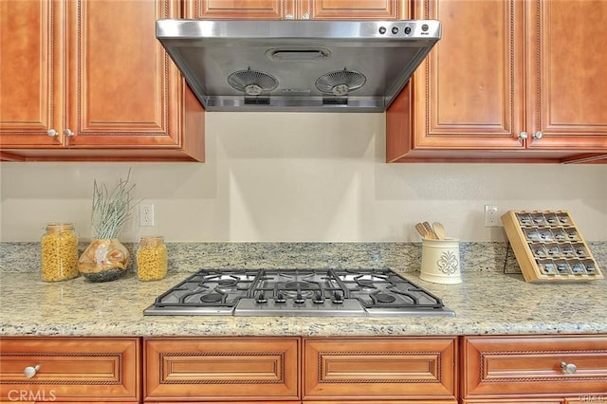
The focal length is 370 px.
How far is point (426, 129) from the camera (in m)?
1.134
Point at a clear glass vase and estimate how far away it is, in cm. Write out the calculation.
Location: (103, 260)
Endpoints: (78, 269), (128, 251)
Size in the image = √((128 − 78)² + (269 − 251)²) = 53 px
Physical size ≈ 17.5 cm
Distance = focal length × physical size ÷ size in the image = 370 × 17.5 ÷ 53 = 122.2 cm
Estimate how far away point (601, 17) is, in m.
1.140
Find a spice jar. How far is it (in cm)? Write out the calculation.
Location: (59, 252)
Endpoints: (58, 280), (61, 223)
Size in the image = √((61 − 58)² + (280 − 223)²) = 57 px
Physical size ≈ 19.2 cm
Distance = focal length × physical size ÷ size in the image = 370 × 19.2 ÷ 57 = 124.6 cm
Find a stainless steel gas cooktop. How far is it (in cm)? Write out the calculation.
Location: (297, 295)
Endpoints: (160, 295), (453, 312)
Size in the image = √((453 − 160)² + (312 − 295)²) = 293 px
Physical size ≈ 83.7 cm
Distance = focal length × physical size ÷ size in the image = 370 × 83.7 ÷ 293 = 105.7 cm
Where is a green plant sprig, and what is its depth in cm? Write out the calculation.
Location: (111, 208)
Endpoints: (99, 238), (129, 170)
Size in the image = √((129 − 99)² + (238 − 170)²) = 74 px
Physical size ≈ 26.7 cm
Distance = focal length × physical size ÷ size in the image = 370 × 26.7 ÷ 74 = 133.5 cm
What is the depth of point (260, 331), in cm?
89.2
